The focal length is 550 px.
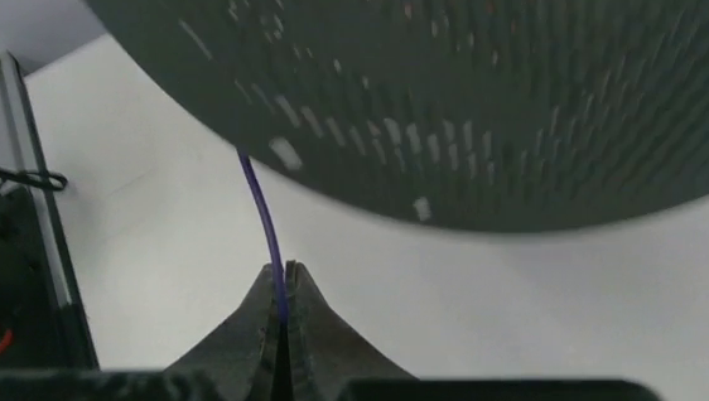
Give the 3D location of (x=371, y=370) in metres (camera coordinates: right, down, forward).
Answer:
(0.002, 0.024, 0.077)

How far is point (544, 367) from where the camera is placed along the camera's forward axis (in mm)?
312

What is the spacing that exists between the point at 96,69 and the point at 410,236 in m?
0.359

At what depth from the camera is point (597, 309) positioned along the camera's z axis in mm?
326

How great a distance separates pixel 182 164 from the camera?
0.430 metres

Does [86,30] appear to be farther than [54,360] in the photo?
Yes

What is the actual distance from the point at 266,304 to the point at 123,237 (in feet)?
1.090

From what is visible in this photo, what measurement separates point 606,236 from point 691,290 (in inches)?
2.02

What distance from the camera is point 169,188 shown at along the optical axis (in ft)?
1.370

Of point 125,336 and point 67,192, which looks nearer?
point 125,336

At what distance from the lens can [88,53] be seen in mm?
527

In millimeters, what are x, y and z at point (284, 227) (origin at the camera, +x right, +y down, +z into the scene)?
(-51, 19, 384)

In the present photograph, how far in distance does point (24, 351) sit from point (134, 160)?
0.559ft

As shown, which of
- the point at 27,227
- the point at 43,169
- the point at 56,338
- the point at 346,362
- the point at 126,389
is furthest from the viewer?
the point at 43,169

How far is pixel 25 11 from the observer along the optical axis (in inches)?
21.48

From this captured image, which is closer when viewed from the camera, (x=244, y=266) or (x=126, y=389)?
(x=126, y=389)

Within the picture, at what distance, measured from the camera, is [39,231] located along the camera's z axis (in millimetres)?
412

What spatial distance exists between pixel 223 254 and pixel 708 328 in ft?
0.953

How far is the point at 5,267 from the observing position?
35.2cm

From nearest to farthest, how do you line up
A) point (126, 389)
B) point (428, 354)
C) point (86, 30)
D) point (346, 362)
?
point (126, 389) → point (346, 362) → point (428, 354) → point (86, 30)

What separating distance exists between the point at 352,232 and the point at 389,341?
79 millimetres

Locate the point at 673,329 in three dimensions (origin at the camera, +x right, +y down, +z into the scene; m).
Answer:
(0.171, 0.071, 0.315)

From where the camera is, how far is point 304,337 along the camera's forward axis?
9.1 cm
